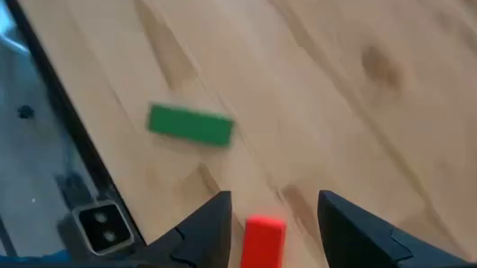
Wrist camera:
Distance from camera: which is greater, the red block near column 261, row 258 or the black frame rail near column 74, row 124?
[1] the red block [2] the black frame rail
2
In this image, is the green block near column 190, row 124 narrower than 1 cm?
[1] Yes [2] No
2
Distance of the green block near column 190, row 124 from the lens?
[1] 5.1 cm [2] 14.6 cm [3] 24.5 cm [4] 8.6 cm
3
